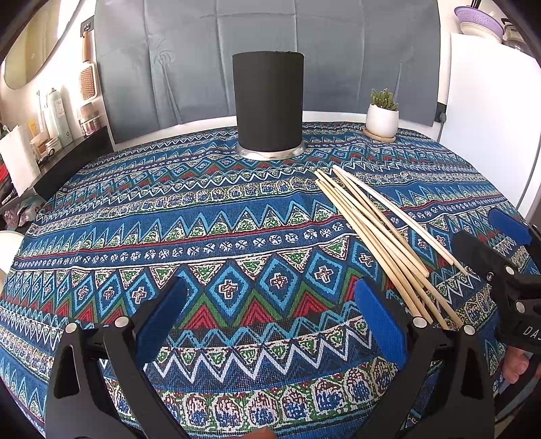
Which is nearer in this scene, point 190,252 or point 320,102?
point 190,252

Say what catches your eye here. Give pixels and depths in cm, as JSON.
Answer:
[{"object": "black holder", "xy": [267, 105], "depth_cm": 25.4}]

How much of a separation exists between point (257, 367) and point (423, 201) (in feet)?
0.868

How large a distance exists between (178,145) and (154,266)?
322 millimetres

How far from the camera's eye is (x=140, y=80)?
0.399 meters

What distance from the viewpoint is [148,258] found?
0.163 metres

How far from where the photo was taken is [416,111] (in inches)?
21.89

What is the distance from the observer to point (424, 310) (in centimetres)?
11.2

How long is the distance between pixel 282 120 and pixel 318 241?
0.617 feet

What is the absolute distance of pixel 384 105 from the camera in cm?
35.9

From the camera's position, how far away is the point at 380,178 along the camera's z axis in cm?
26.1

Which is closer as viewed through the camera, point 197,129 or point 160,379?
point 160,379

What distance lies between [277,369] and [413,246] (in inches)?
6.40

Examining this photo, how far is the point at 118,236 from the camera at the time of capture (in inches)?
7.26

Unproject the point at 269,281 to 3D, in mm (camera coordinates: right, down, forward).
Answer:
(0, 45, 148)

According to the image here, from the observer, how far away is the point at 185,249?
6.82 inches

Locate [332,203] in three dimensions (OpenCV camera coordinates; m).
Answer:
(0.067, -0.017, 0.217)

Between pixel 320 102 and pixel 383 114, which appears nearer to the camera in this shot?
pixel 383 114
